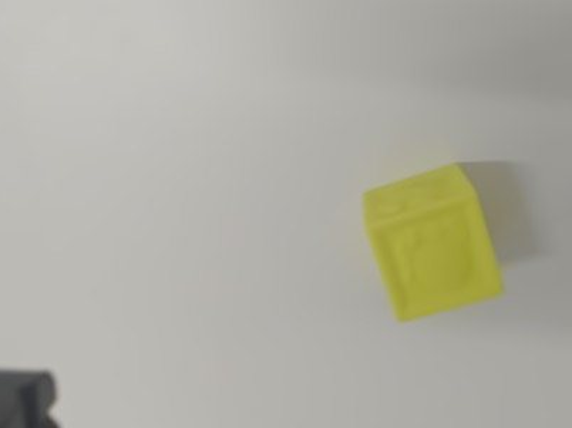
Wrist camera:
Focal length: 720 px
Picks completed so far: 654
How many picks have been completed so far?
654 picks

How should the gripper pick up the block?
Turn the gripper to line up with two opposite sides of the block, then close gently in case it is soft.

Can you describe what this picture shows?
A yellow cube with a raised design on its face sits on a plain light grey surface, with a dark grey part, probably of the gripper, at the bottom left corner.

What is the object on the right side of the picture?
A yellow cube

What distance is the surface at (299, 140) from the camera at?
37.8 centimetres

